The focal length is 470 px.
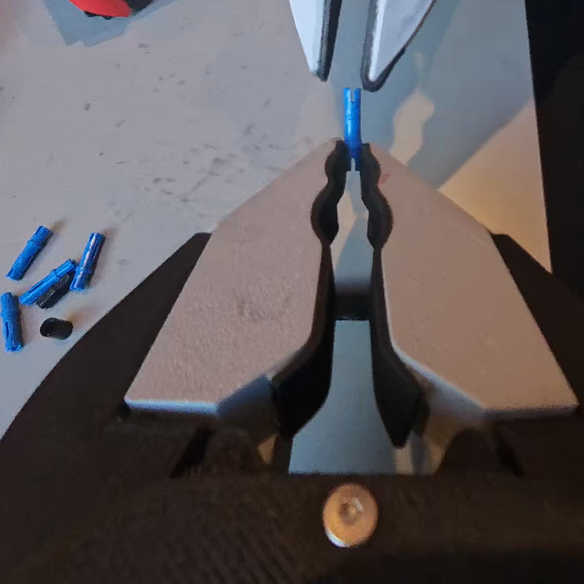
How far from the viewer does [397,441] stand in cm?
15.1

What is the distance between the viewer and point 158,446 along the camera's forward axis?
68mm

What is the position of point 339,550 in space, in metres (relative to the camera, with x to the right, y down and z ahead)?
(0.006, 0.025, 0.054)

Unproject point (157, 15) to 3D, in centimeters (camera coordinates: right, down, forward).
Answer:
(-7.3, -15.1, 23.7)

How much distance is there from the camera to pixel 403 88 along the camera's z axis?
0.18 metres

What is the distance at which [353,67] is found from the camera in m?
0.19

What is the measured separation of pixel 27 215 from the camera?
226 mm

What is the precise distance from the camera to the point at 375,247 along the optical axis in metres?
0.11

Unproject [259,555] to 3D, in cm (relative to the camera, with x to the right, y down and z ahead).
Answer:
(-0.3, 2.5, 5.5)

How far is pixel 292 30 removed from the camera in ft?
0.68

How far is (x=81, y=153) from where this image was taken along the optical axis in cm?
22.6

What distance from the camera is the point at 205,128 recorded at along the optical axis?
20.9 cm
